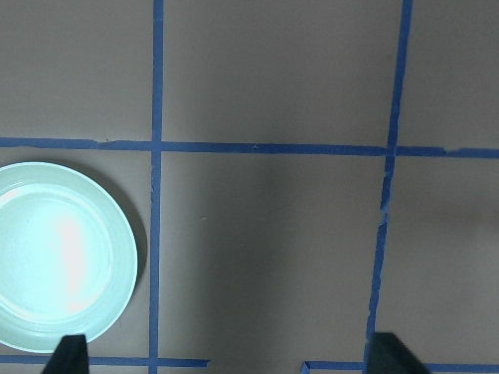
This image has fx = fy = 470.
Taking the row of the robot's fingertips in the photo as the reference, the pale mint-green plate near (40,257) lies above it.
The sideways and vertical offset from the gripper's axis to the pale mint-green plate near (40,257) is 18.0 centimeters to the left and 5.3 centimeters down.
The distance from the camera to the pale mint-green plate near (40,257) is 49.2 centimeters.
